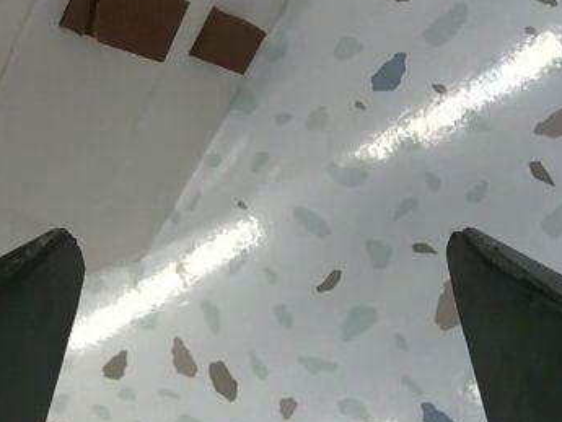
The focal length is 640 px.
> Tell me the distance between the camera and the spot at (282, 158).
29.5 cm
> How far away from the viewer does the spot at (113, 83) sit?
20.2 cm
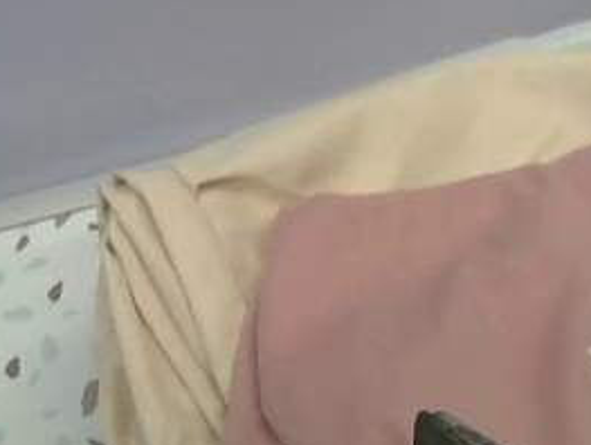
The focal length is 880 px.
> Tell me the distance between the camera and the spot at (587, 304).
29.2 cm
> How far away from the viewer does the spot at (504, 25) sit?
53.1 cm
